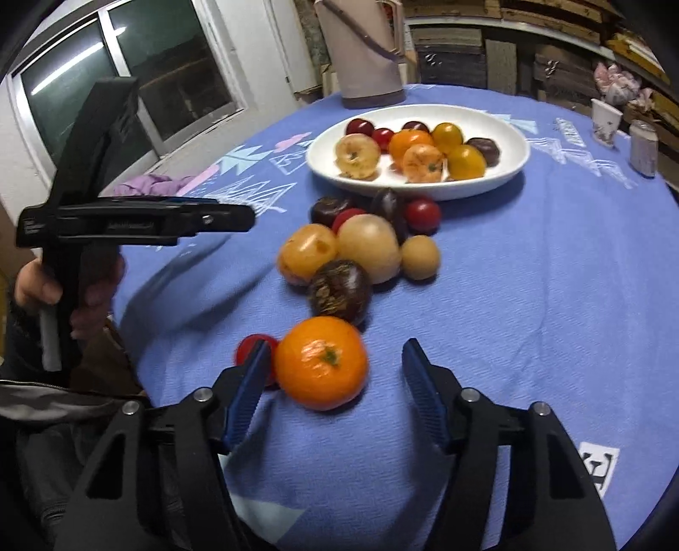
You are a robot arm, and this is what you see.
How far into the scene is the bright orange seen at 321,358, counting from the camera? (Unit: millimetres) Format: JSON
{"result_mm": 107}
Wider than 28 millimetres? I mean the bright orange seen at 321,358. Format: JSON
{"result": true}
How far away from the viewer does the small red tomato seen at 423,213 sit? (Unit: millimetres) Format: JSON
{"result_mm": 181}
